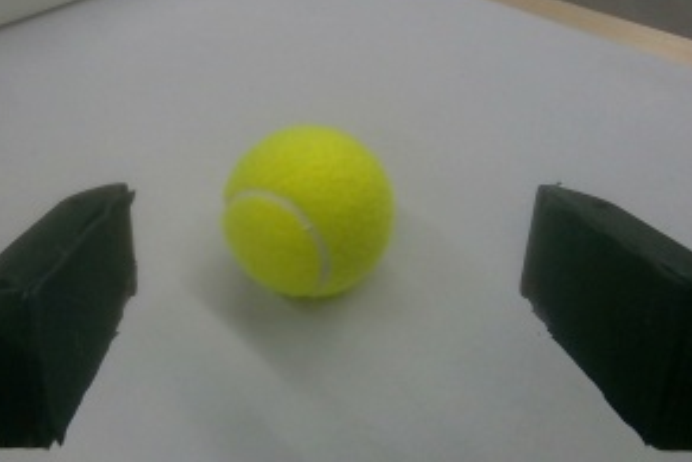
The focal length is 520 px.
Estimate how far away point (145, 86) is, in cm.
32.7
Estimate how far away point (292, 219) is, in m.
0.176
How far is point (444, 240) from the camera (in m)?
0.238
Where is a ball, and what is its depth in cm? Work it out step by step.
Location: (311, 209)
Opposite edges: (223, 212), (394, 212)
Span in pixels = 394 − 223 = 171 px
Actual span ≈ 6.3 cm
Distance = focal length × actual span ÷ span in pixels = 520 × 6.3 ÷ 171 = 19.2 cm
